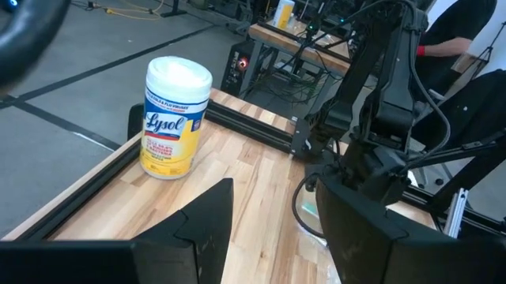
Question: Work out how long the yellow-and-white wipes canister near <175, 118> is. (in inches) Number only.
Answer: 9.0

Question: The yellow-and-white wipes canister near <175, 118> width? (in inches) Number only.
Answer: 3.7

